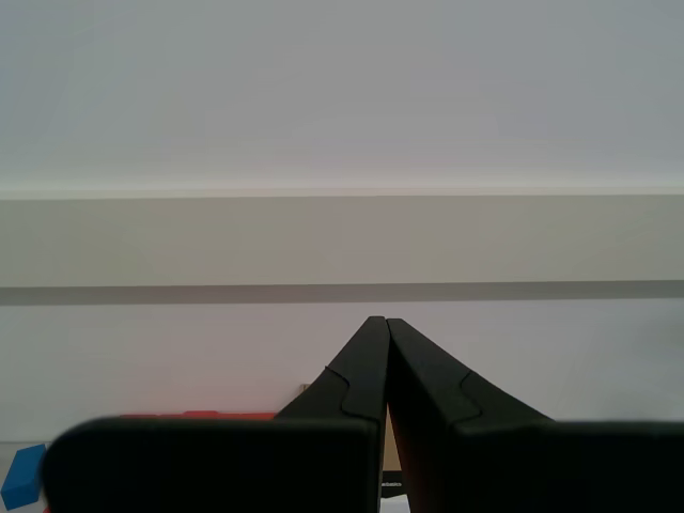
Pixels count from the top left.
Input: Tell me how far into the scene the spot at (57, 260) sits, measured from the camera.
A. 45 centimetres
B. 25 centimetres
C. 7 centimetres
D. 14 centimetres
Output: B
Input: Tell me how far into the scene the spot at (175, 264) sits, measured from the camera.
A. 25 centimetres
B. 16 centimetres
Output: A
Input: Tell me how far into the scene the spot at (569, 16) sits, measured from the camera.
A. 19 centimetres
B. 29 centimetres
Output: A
Input: Tell me how far into the scene the spot at (74, 177) sits, measured from the camera.
A. 23 centimetres
B. 192 centimetres
C. 47 centimetres
D. 95 centimetres
Output: A
Input: Tell me how far into the scene the spot at (486, 157) sits, measured from the camera.
A. 22 centimetres
B. 14 centimetres
Output: A
Input: Tell me how far into the scene the spot at (283, 98) sits, measured from the camera.
A. 21 centimetres
B. 42 centimetres
C. 11 centimetres
D. 83 centimetres
Output: A
